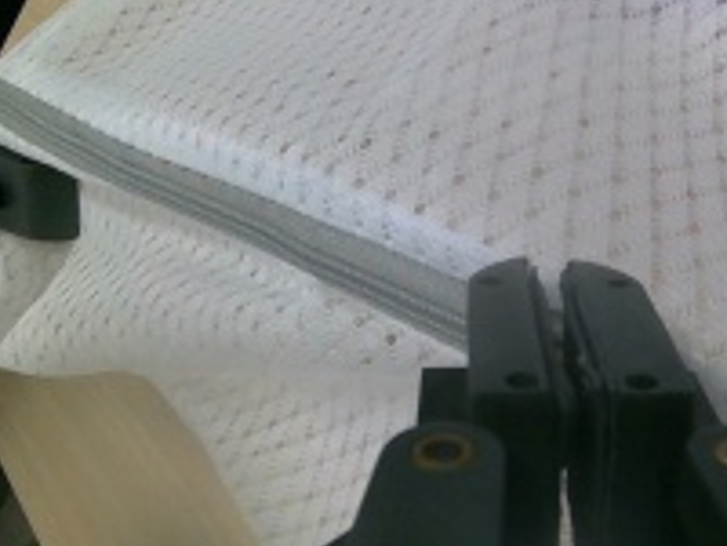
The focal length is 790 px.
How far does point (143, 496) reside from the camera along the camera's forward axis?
273mm

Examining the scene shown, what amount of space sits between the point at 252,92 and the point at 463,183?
6.2 cm

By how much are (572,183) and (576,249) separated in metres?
0.021

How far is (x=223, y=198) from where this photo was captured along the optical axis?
0.175 meters

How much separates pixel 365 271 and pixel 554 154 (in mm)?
43

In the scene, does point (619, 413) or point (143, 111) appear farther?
point (143, 111)

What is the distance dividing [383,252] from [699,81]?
72 mm

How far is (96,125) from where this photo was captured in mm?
200

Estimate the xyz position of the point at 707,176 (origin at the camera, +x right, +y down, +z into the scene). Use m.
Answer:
(0.063, -0.018, 0.137)

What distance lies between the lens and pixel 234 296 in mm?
178

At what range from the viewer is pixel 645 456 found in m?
0.069

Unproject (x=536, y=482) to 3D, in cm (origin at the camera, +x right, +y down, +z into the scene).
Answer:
(1.6, 2.0, 7.3)

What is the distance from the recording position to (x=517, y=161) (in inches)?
5.92

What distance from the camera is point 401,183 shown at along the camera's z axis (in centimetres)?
14.9

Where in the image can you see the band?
(238,216)

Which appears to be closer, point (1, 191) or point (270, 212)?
point (270, 212)

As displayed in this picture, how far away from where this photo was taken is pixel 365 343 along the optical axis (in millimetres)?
148

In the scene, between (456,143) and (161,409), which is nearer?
(456,143)
